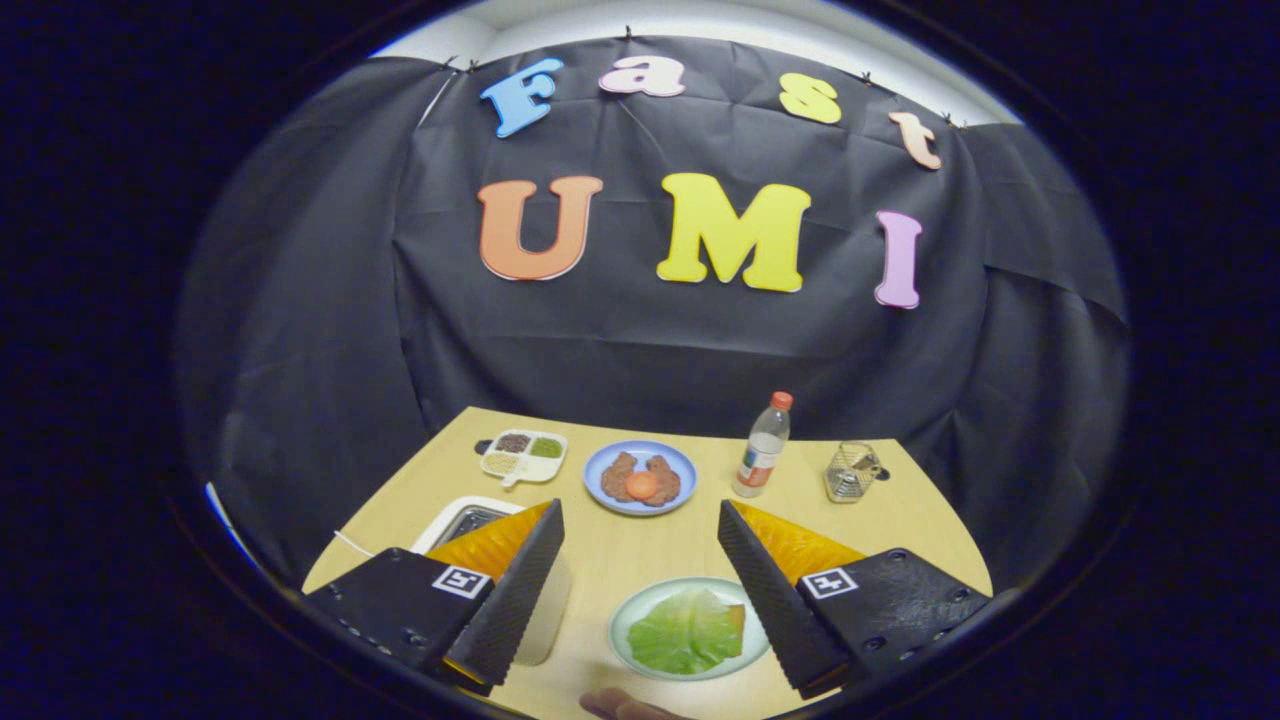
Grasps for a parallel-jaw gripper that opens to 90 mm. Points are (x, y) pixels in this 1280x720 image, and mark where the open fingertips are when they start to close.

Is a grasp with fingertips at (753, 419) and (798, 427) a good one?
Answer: No

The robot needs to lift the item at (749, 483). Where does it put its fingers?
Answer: [[756, 408], [799, 416]]

